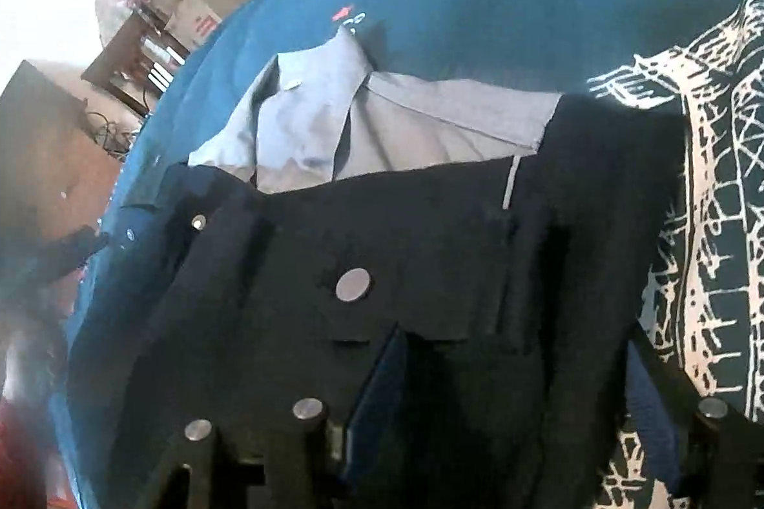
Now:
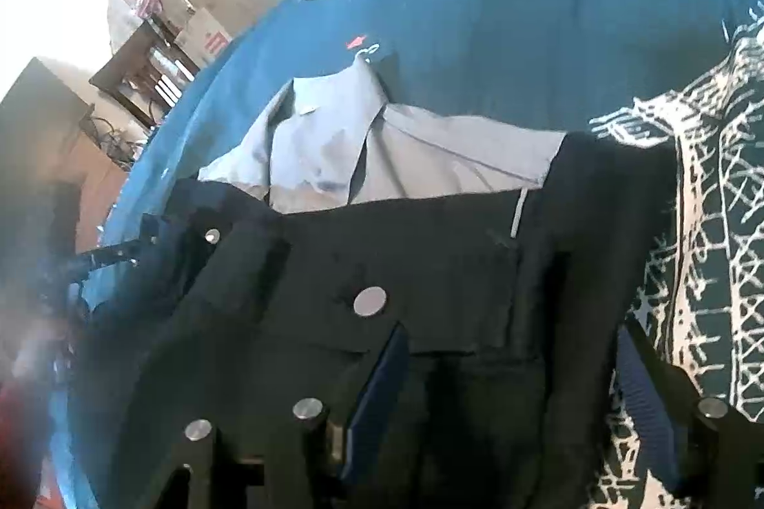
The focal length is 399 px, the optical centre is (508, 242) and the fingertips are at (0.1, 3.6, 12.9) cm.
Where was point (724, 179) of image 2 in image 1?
[739, 142]
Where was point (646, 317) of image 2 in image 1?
[654, 297]
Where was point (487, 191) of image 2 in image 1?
[478, 160]
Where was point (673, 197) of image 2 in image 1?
[681, 162]
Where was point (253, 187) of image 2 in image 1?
[239, 168]
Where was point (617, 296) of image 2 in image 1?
[620, 274]
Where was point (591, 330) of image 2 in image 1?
[593, 314]
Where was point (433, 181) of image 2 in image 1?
[420, 151]
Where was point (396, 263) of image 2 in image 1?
[381, 242]
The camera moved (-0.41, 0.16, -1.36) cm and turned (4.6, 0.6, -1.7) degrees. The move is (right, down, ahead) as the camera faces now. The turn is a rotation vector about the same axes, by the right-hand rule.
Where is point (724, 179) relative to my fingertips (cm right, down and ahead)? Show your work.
Match in image 1: (739, 142)
Lens distortion: too large to triangulate
Depth by eye ≈ 11.8 cm
Right of the camera ≈ 7.2 cm
Down from the camera ≈ -2.1 cm
From the fingertips = (right, down, depth) − fingertips = (7.2, -2.1, 11.8) − (0.1, 3.6, 12.9) = (7.1, -5.7, -1.1) cm
If I closed now, would that point be between the fingertips? no
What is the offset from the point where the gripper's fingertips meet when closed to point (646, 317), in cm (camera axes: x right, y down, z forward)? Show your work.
Match in image 1: (654, 297)
Lens distortion: too large to triangulate
Depth by eye ≈ 12.1 cm
Right of the camera ≈ 4.5 cm
Down from the camera ≈ 2.4 cm
From the fingertips = (right, down, depth) − fingertips = (4.5, 2.4, 12.1) − (0.1, 3.6, 12.9) = (4.4, -1.2, -0.8) cm
If I closed now, would that point be between the fingertips? maybe
